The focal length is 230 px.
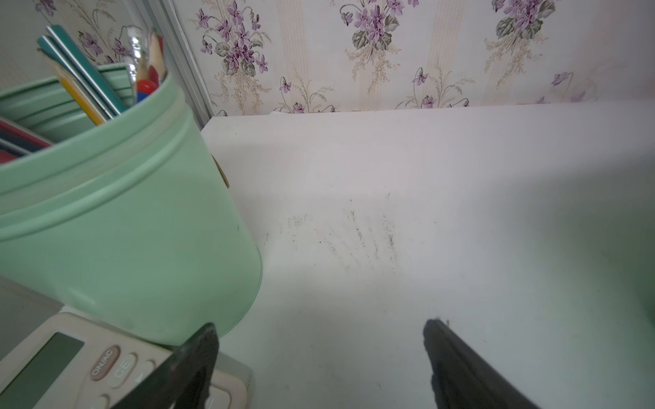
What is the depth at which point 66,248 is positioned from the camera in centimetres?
8.8

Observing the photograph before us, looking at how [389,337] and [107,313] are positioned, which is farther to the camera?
[389,337]

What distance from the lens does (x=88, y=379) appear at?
0.14 metres

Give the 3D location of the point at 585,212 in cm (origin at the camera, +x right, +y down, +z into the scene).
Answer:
(25.5, 1.0, 22.3)

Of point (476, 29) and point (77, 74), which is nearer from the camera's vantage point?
point (77, 74)

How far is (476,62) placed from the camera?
1.201ft

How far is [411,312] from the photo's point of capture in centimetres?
17.7

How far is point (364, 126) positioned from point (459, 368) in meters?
0.34

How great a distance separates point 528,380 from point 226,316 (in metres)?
0.20

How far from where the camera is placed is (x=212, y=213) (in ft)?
0.45

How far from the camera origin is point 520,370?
148 millimetres

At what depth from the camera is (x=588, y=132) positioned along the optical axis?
30.7 cm

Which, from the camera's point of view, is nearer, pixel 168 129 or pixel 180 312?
pixel 168 129

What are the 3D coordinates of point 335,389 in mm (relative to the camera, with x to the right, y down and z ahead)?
(8, 115, 150)

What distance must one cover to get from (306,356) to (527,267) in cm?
19.3

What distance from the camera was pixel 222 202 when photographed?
14.7 centimetres

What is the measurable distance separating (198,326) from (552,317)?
251 millimetres
